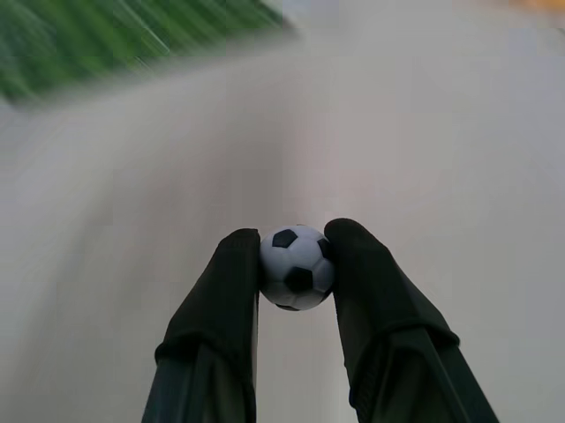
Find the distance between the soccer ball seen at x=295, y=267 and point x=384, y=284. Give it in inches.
0.8in
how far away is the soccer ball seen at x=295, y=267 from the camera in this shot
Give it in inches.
3.2in
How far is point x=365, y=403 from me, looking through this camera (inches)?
2.7in
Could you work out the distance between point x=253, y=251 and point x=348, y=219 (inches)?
1.1in
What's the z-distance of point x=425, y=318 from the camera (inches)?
2.5in
